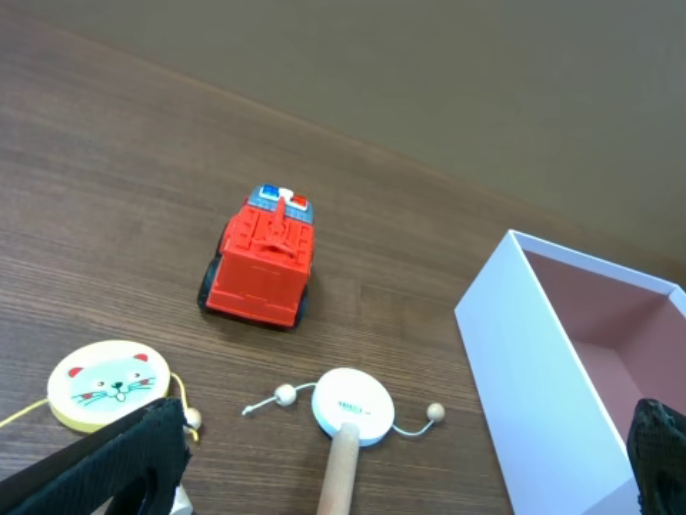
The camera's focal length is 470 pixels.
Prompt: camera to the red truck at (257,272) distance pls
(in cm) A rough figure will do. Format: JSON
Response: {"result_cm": 25}

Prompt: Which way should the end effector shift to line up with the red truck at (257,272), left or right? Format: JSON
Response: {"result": "left"}

